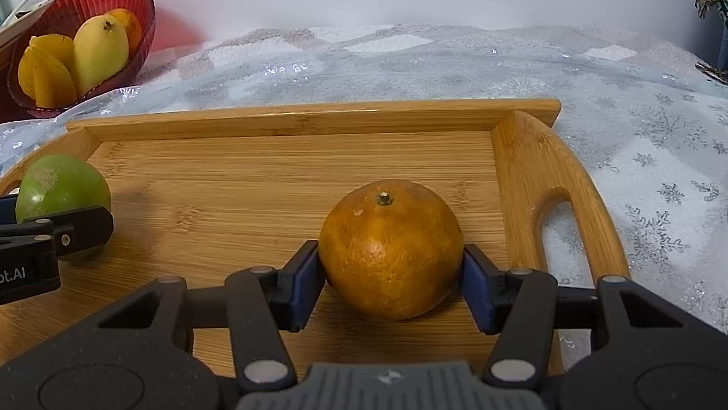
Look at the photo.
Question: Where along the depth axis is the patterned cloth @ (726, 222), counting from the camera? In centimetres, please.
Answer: It's 18.5 centimetres away.

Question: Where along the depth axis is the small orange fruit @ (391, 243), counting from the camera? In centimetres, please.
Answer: It's 12.0 centimetres away.

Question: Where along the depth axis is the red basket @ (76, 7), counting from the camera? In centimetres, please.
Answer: It's 45.6 centimetres away.

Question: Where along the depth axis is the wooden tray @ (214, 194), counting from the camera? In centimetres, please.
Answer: It's 23.1 centimetres away.

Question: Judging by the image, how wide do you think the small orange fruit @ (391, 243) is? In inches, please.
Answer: Somewhere near 1.7 inches.

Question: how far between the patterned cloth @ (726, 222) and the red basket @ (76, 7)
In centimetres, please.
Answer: ~73.7 centimetres

